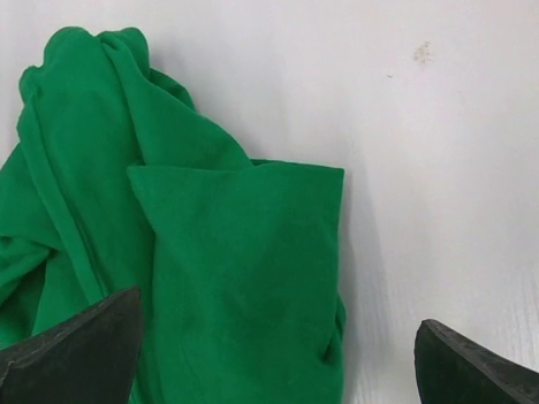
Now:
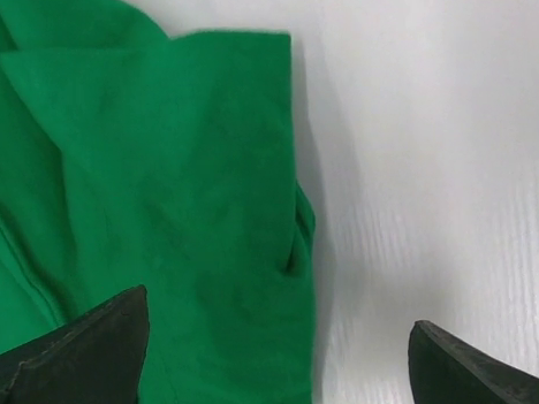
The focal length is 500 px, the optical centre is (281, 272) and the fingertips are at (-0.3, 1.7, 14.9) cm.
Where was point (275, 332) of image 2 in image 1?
out of view
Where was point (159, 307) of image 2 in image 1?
[216, 375]
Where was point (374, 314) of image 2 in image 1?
[389, 396]
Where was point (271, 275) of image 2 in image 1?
[312, 361]
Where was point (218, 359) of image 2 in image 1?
out of view
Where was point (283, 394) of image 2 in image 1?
out of view
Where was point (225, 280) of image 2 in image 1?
[276, 361]
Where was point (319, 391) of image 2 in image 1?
out of view
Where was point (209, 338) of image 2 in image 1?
out of view
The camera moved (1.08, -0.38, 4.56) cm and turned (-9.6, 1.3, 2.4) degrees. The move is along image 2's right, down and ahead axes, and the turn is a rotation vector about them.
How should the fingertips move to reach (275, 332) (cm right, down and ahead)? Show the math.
Same point in image 1: out of view, so can't triangulate
Estimated depth: about 21.0 cm
Right of the camera = (x - centre x) * depth / focal length = (275 - 281) * 21.0 / 500 = -0.3 cm
Down from the camera = (y - centre y) * depth / focal length = (332 - 272) * 21.0 / 500 = 2.5 cm
From the fingertips = (right, down, depth) - fingertips = (-0.3, 2.5, 21.0) - (-0.3, 1.7, 14.9) = (0.0, 0.8, 6.1) cm
Would the fingertips close on that exact spot? no
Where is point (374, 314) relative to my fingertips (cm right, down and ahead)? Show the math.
Same point in image 1: (389, 396)
Lens distortion: small
Corrected for the turn = (389, 396) rotated by (9.6, -1.3, -2.4) degrees = (378, 305)
Parallax in y = 305 - 314 = -9 px, too small to triangulate
Estimated depth: about 22.1 cm
Right of the camera = (x - centre x) * depth / focal length = (374 - 281) * 22.1 / 500 = 4.1 cm
Down from the camera = (y - centre y) * depth / focal length = (314 - 272) * 22.1 / 500 = 1.9 cm
From the fingertips = (right, down, depth) - fingertips = (4.1, 1.9, 22.1) - (-0.3, 1.7, 14.9) = (4.4, 0.2, 7.2) cm
Would the fingertips close on that exact spot? no
